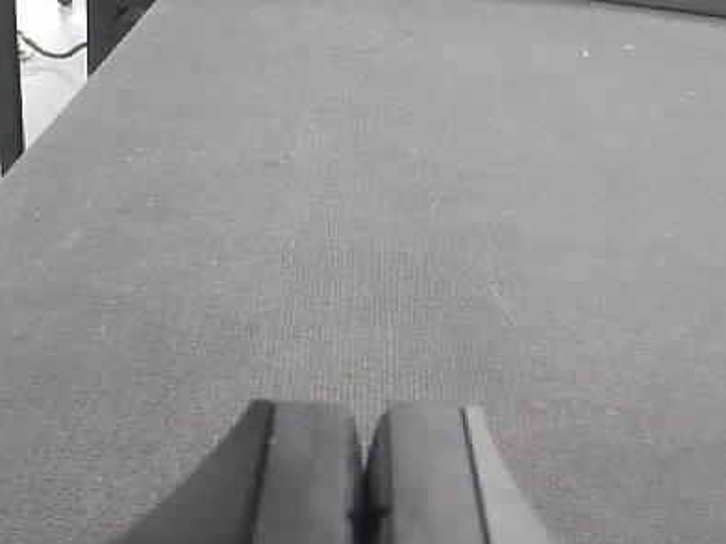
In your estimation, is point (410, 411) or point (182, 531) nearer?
point (182, 531)

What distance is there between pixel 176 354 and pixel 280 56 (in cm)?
40.0

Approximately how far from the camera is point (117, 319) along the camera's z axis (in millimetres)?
359

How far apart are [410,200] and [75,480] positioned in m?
0.262

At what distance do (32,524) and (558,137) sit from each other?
1.434ft

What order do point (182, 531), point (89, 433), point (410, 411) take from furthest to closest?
point (89, 433)
point (410, 411)
point (182, 531)

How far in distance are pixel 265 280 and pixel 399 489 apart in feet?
1.008

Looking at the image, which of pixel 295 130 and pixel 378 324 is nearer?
pixel 378 324

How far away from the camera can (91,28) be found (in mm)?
1173

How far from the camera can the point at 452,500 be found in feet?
0.315

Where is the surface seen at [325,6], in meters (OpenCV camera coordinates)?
(-0.034, -0.239, 0.820)

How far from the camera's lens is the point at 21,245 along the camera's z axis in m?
0.403

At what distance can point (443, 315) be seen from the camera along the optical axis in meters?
0.390

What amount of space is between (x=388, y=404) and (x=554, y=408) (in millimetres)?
63

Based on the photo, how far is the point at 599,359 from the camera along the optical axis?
371mm

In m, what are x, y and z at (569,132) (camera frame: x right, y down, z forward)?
(0.138, -0.094, 0.616)

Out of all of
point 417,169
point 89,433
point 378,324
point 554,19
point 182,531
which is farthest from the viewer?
point 554,19

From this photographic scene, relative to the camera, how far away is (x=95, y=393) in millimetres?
317

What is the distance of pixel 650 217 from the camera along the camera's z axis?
1.666 feet

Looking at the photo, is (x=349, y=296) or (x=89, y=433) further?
(x=349, y=296)

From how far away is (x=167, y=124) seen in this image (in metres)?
0.546

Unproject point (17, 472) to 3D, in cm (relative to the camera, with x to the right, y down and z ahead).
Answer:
(-10.6, 6.2, 28.0)

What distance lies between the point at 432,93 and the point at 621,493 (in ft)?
1.347
